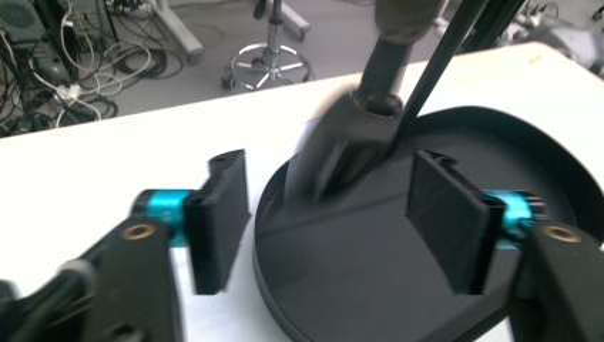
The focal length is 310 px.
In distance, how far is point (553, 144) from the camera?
284mm

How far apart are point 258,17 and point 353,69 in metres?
0.708

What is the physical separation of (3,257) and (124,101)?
3.676 ft

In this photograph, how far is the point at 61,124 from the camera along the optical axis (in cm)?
102.9

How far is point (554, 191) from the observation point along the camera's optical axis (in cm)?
27.9

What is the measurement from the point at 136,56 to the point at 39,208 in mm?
1328

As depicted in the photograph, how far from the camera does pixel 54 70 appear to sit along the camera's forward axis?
109.7 cm

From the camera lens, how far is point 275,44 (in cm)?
116.7

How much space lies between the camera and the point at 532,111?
37.1cm

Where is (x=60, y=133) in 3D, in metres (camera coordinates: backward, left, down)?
(-0.243, 0.192, -0.030)

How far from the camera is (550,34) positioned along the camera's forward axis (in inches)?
58.23

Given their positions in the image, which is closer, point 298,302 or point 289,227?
point 298,302

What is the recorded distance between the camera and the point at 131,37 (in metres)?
1.378

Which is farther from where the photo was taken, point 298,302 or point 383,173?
point 383,173

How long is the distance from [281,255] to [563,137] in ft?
1.164

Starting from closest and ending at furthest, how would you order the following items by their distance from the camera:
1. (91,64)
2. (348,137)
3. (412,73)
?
(348,137)
(412,73)
(91,64)

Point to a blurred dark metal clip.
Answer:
[342, 146]

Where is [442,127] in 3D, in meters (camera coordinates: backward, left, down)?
(-0.308, -0.140, -0.044)
